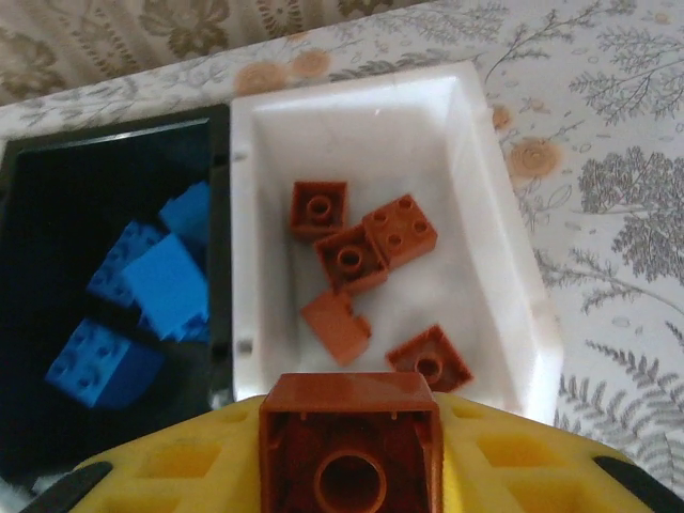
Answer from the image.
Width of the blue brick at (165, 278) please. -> Roughly 0.03 meters
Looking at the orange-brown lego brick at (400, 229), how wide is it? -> Roughly 0.03 meters
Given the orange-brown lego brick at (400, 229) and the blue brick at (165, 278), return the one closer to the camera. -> The blue brick
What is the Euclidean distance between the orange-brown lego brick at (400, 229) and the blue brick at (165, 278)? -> Roughly 0.12 meters
